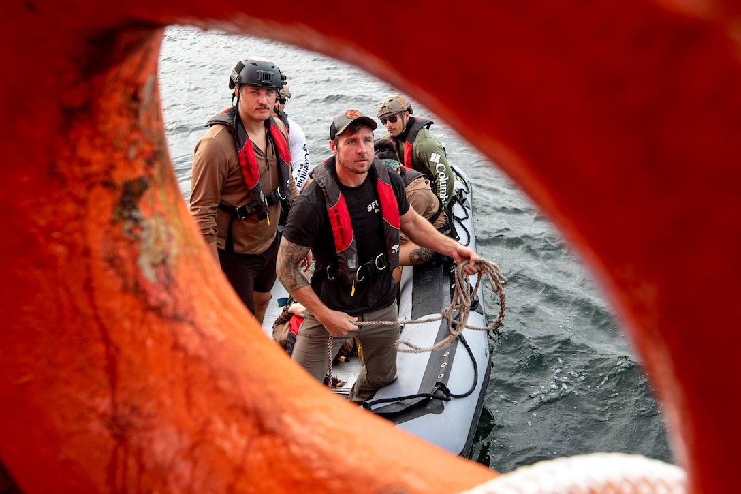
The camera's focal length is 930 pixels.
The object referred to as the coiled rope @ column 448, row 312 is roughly 0.90m long.
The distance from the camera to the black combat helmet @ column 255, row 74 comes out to 4.41m.
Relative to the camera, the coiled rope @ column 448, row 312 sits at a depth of 4.42m.
